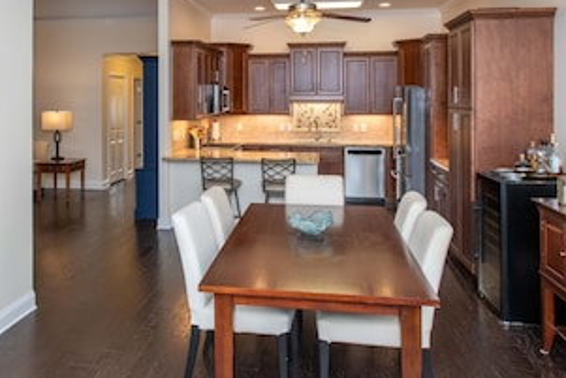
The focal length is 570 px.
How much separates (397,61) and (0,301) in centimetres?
639

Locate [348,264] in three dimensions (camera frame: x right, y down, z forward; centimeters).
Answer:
(30, 34, 282)

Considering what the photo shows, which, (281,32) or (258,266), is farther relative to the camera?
(281,32)

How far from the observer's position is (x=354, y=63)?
843 cm

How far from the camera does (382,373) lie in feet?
11.1

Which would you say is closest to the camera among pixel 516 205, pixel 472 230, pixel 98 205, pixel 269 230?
pixel 269 230

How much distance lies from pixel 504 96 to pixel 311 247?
2.41 meters

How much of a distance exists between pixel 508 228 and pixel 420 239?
125cm

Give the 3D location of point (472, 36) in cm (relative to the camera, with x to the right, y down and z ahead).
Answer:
(145, -120, 452)

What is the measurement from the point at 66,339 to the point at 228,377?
151cm

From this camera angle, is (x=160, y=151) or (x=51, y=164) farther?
(x=51, y=164)

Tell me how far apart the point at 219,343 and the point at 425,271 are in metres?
1.02

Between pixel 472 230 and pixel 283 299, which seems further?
pixel 472 230

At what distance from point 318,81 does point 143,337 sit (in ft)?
18.3

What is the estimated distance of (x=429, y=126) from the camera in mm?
6571

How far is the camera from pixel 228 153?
23.8ft

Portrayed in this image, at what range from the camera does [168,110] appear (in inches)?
251

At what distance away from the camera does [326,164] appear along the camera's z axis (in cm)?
833

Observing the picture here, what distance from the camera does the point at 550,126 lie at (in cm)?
465

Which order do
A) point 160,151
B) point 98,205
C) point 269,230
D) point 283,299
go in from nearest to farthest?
1. point 283,299
2. point 269,230
3. point 160,151
4. point 98,205

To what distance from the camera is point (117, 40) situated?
28.2 ft

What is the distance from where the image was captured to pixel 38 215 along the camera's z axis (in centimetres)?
725

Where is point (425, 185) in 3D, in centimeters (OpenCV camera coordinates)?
(166, -8, 709)
